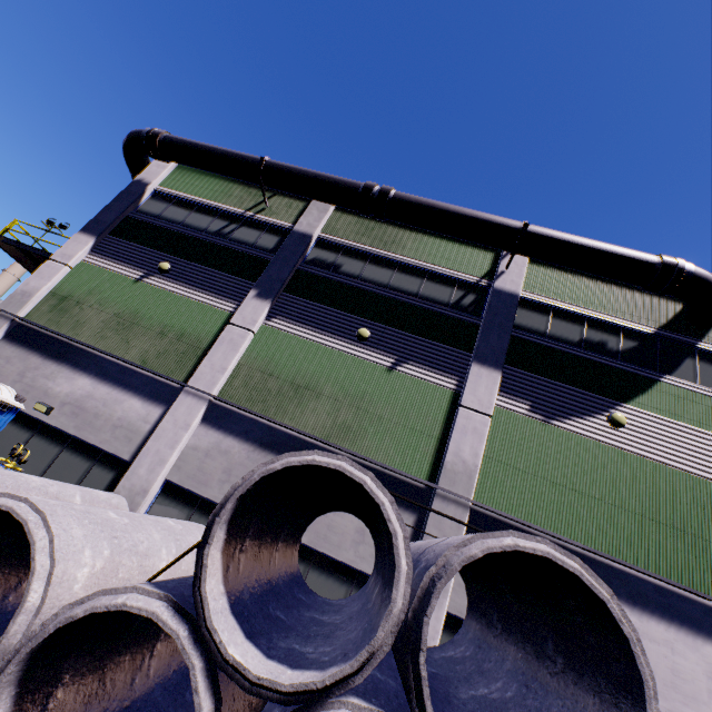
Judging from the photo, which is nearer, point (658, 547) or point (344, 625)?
point (344, 625)

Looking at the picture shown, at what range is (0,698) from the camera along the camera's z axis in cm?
296

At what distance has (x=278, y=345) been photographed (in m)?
11.9

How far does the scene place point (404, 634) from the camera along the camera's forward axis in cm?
321

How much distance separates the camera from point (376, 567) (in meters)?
6.61

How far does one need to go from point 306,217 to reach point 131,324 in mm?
7652

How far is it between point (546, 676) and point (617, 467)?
25.2ft

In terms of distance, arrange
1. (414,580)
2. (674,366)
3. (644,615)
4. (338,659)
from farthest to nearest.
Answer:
(674,366), (644,615), (414,580), (338,659)

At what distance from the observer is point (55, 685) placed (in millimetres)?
3516

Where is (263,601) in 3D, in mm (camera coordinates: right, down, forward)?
(-1198, 3163, 4590)

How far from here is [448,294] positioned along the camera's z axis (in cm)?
1298

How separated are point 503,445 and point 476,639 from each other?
16.4 ft

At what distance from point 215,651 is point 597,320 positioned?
1384 centimetres

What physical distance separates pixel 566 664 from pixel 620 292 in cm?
1276

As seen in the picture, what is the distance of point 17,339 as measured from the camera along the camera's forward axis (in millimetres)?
12141

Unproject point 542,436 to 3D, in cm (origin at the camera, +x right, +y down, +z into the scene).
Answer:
(541, 234, 1034)

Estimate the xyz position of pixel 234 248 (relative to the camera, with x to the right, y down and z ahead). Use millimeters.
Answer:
(-4801, -4231, 14031)

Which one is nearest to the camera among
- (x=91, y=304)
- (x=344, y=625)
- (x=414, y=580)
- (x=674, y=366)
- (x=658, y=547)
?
(x=414, y=580)

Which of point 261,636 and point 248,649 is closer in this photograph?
point 248,649

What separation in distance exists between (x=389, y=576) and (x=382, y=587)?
2.95 ft

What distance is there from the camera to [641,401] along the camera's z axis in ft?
35.5

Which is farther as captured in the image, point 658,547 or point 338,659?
point 658,547

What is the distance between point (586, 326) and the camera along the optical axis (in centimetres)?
1226
